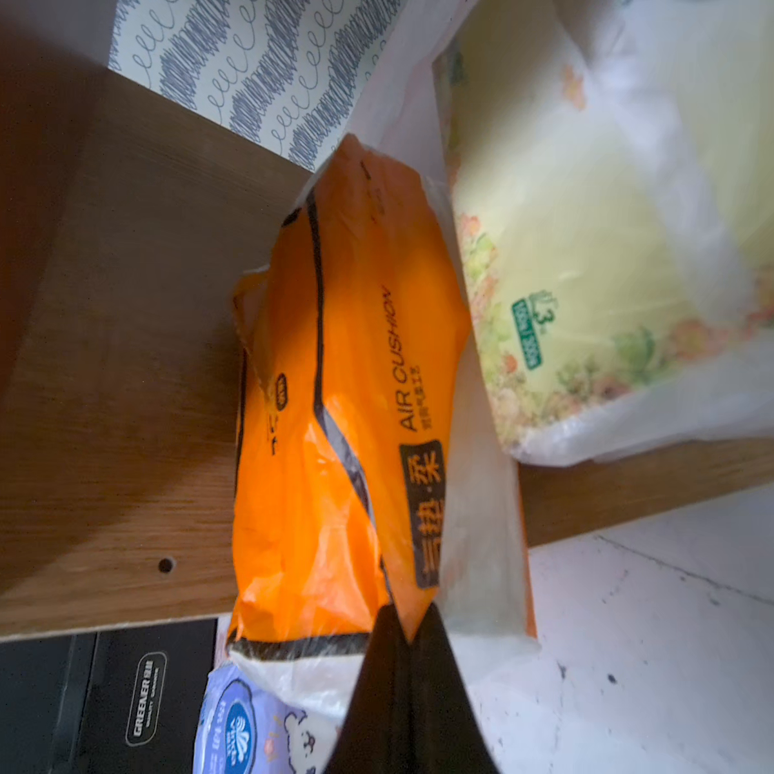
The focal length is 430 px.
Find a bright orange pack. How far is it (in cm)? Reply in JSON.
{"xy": [354, 334], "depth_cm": 10.9}
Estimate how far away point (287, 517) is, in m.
0.110
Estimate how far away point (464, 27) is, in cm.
11.7
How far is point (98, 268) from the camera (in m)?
0.185
